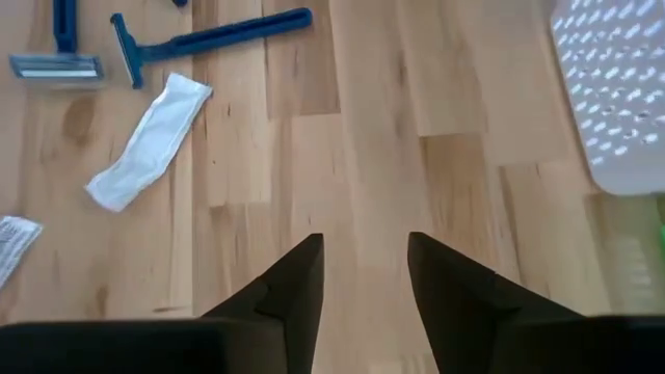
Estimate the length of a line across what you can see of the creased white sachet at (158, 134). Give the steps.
Physical size ≈ 8.8 cm
Edge pixels: (104, 207), (197, 83)
Apparent size = √((197 - 104)² + (207 - 83)²) = 155 px
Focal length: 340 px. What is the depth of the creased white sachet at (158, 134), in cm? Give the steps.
Depth = focal length × physical size / apparent size = 340 × 8.8 / 155 = 19.3 cm
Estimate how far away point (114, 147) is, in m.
0.192
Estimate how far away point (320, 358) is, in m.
0.171
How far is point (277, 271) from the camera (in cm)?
7.6
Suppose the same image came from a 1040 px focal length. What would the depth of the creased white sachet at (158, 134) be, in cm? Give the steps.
Depth = focal length × physical size / apparent size = 1040 × 8.8 / 155 = 59.0 cm
